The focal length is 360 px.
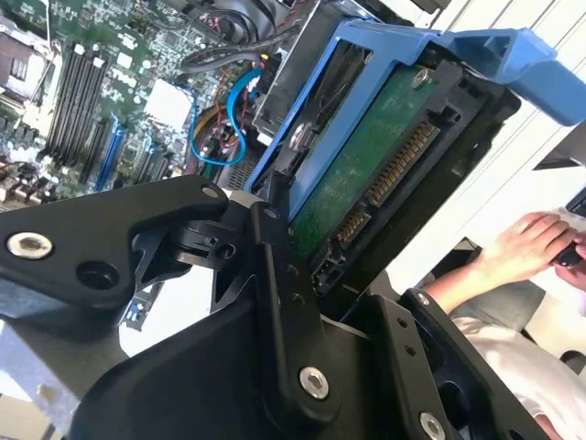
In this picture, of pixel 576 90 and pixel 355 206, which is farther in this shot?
pixel 355 206

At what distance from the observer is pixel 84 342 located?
65mm

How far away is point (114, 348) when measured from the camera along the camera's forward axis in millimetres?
67

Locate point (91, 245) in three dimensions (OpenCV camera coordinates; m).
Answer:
(-0.039, 0.005, 0.071)

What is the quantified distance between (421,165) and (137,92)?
40.2cm

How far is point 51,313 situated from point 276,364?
0.040 metres

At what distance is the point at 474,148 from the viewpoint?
0.297ft

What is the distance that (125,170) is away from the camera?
461 mm

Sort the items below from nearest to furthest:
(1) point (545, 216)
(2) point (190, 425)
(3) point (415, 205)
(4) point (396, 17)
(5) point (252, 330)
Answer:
(2) point (190, 425)
(5) point (252, 330)
(3) point (415, 205)
(4) point (396, 17)
(1) point (545, 216)

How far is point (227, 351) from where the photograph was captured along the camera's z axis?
0.070 metres

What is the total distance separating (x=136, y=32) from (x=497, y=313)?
1062mm

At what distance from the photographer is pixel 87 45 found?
0.386 m

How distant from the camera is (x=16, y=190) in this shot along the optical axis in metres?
0.464

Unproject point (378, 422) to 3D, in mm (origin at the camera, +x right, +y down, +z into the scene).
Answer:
(18, 42, 74)

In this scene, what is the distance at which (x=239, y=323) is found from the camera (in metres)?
0.077

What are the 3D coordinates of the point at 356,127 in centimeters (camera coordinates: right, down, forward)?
(2.2, -3.1, 12.3)

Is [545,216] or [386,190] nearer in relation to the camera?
[386,190]

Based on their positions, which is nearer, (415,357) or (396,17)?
(415,357)

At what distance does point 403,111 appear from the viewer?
102 mm

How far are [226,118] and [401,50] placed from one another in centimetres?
29.2

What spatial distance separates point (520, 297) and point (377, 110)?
1064 mm

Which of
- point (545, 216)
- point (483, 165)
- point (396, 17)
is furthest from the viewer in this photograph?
point (545, 216)

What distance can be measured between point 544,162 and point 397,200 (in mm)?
549
